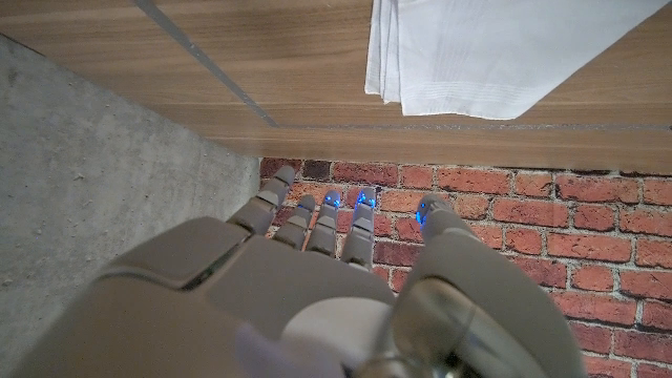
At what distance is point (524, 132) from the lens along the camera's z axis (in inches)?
16.24

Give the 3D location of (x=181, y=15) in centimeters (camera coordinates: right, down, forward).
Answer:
(-15.1, -15.9, 22.0)

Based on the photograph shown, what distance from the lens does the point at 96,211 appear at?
378 millimetres

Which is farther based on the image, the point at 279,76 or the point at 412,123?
the point at 412,123

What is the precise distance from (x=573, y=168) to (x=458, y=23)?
2.055 ft

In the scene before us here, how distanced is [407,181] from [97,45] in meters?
0.63

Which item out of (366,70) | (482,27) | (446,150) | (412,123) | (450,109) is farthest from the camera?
(446,150)

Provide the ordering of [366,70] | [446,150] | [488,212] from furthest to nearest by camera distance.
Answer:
[488,212], [446,150], [366,70]

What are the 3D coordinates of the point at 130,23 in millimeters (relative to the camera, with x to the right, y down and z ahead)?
(-211, -162, 235)

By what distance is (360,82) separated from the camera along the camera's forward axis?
30.3 cm

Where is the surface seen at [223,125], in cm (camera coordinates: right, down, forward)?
(-24.8, -14.0, 49.4)

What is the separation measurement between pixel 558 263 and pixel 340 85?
68.2cm

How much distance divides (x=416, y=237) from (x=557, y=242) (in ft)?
1.14

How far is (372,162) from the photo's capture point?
0.69 m

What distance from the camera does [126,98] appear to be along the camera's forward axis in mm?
401

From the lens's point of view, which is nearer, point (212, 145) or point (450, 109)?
point (450, 109)

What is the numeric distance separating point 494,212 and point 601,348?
37.6 centimetres

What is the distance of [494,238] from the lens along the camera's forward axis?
2.025ft

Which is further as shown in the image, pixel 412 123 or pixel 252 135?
pixel 252 135

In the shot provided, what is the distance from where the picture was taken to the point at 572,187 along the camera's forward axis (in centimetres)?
60.1

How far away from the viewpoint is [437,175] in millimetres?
655

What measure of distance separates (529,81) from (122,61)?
50.1cm

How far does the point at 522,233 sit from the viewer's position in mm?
609
